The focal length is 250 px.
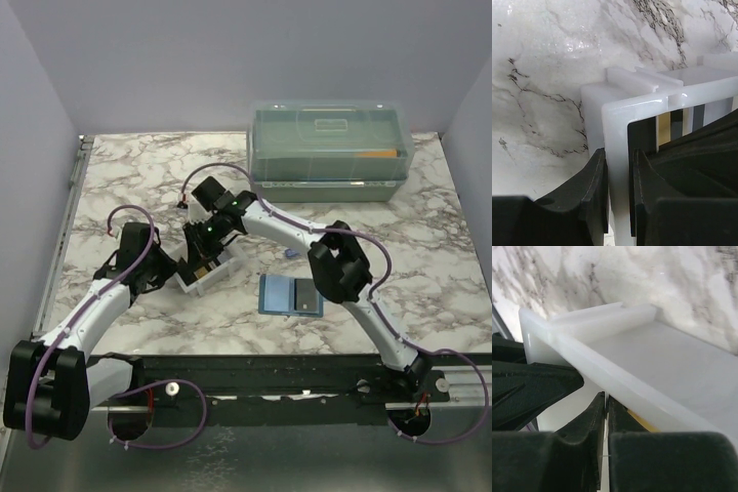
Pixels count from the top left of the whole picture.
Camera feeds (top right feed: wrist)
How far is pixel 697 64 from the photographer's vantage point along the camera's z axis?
0.221 meters

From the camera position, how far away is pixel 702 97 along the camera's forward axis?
129 mm

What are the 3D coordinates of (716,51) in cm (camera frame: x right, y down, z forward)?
(9.6, -6.8, 22.7)

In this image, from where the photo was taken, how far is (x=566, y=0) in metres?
0.156

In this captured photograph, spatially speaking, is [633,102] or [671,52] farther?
[671,52]

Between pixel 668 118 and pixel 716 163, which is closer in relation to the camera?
pixel 716 163

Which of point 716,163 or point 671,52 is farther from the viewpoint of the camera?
point 671,52

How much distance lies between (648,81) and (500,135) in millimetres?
102

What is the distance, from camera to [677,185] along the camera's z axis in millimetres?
156

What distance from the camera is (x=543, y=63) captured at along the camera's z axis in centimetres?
16.2

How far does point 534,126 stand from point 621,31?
91mm

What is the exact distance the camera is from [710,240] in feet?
0.096

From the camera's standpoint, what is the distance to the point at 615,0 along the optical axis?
0.169m

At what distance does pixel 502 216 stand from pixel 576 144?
160mm

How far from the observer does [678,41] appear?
204mm

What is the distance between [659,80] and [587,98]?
0.163 ft

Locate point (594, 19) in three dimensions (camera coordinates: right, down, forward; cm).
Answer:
(-1.4, -7.0, 16.7)
